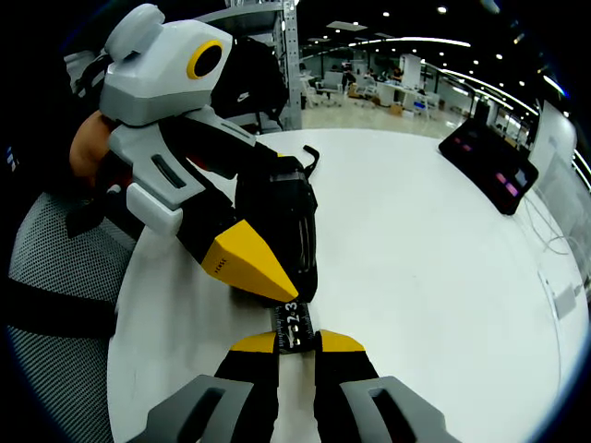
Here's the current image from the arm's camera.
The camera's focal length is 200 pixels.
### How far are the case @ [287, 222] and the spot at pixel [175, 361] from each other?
Close to 0.146m.

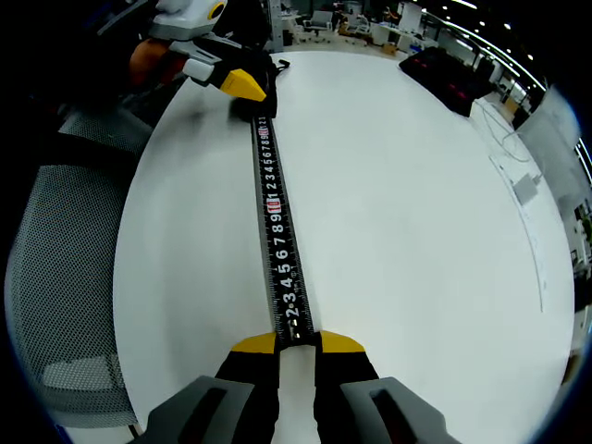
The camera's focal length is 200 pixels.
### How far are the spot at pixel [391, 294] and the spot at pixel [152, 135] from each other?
Close to 0.401m.

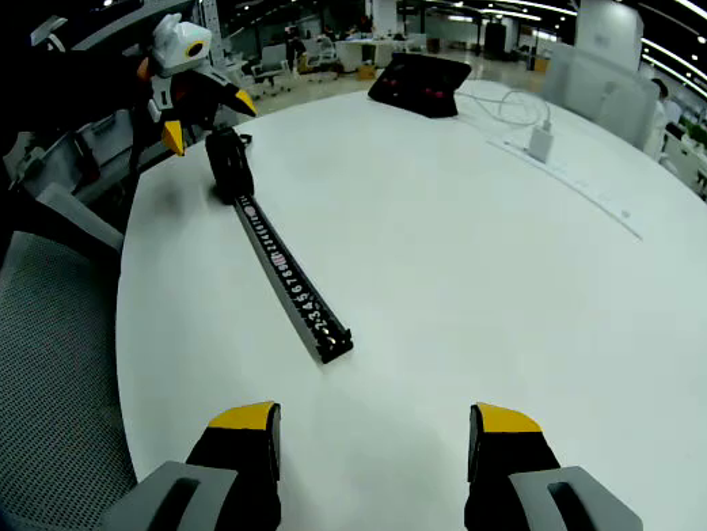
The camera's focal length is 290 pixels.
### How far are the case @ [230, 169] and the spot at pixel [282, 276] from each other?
Close to 0.181m.

